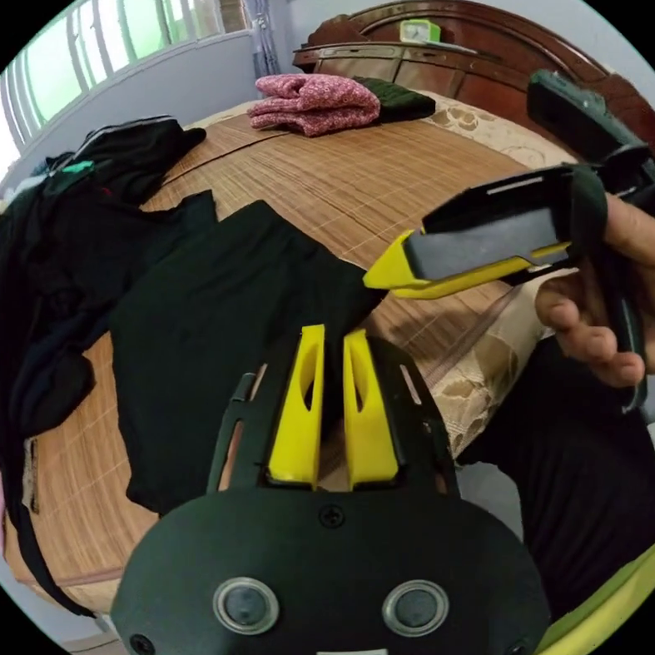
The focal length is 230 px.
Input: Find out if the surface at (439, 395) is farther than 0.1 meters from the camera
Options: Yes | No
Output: Yes
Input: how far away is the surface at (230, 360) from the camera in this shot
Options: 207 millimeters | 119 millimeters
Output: 207 millimeters
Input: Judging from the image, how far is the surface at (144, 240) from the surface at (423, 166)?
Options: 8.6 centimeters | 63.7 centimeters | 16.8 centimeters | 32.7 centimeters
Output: 63.7 centimeters
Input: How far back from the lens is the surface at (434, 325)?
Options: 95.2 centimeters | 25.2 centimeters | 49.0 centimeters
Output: 25.2 centimeters
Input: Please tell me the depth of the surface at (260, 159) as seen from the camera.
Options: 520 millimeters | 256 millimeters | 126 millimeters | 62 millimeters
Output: 520 millimeters
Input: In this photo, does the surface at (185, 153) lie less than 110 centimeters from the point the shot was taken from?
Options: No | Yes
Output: Yes
